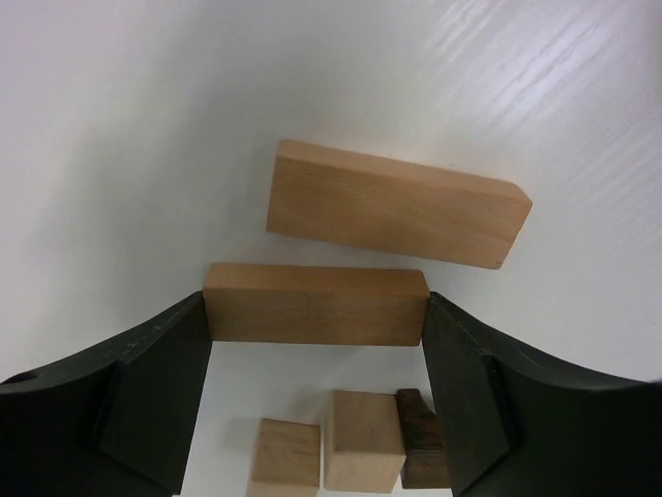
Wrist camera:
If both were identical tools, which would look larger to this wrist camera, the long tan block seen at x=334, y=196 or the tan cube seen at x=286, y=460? The long tan block
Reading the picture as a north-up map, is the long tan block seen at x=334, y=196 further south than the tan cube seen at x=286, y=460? No
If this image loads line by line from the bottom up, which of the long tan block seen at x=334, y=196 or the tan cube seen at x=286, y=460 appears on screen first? The tan cube
